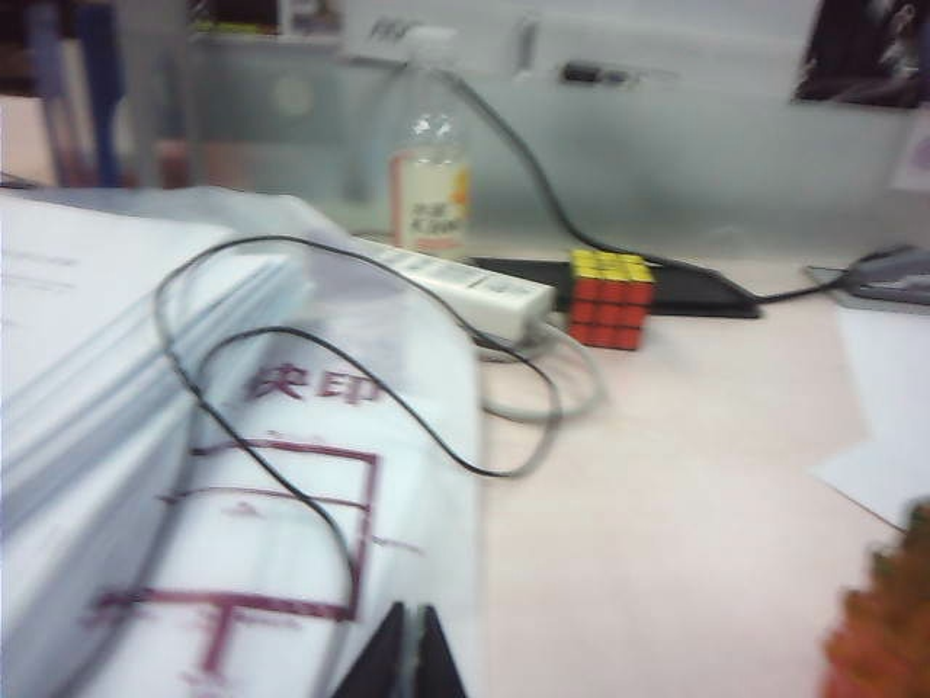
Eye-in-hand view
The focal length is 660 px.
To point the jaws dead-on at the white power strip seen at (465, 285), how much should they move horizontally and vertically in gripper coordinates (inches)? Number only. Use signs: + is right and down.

(-0.1, +4.4)

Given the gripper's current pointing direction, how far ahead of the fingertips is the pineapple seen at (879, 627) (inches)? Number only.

3.0

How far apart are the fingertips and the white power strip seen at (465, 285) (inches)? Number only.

15.5

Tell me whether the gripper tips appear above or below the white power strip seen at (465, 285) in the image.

below

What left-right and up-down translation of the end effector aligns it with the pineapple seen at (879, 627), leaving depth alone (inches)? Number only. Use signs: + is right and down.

(+5.3, +3.8)

